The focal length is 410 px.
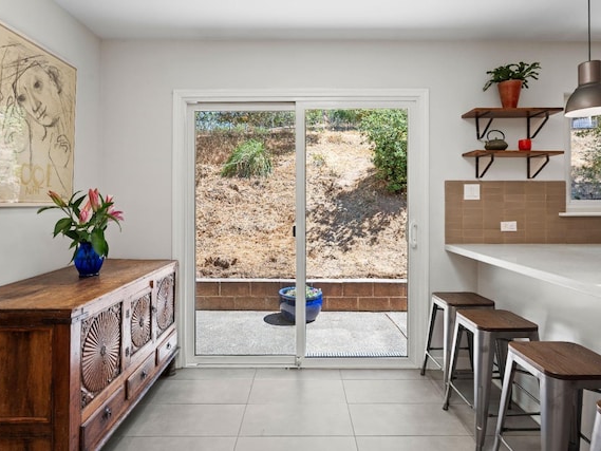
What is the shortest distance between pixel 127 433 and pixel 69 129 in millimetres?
1908

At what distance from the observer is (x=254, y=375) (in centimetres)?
303

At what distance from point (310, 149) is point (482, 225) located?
4.74ft

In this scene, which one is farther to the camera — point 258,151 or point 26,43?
point 258,151

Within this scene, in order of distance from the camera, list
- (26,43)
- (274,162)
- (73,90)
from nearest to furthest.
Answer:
(26,43) < (73,90) < (274,162)

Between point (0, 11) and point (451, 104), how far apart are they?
288 centimetres

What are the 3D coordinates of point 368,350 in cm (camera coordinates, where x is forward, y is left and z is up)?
(321, -53, -98)

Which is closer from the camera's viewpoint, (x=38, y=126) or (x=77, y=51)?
(x=38, y=126)

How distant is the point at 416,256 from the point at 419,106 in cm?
115

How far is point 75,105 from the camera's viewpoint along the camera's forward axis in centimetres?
278

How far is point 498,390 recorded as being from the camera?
2.81 metres

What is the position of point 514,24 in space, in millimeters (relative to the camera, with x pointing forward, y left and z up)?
(2846, -1502, 1405)

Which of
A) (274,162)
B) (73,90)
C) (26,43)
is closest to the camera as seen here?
(26,43)

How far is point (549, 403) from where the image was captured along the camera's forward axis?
1.48m

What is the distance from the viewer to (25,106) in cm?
225

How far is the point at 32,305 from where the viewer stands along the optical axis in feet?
5.45

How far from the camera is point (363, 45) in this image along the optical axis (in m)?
3.12

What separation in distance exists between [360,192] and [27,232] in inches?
87.3

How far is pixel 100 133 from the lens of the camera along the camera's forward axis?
315cm

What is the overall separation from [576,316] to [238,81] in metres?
2.65

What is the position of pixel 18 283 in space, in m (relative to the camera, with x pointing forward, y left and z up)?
(2.17, 1.48, -0.31)

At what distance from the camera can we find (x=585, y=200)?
10.4ft
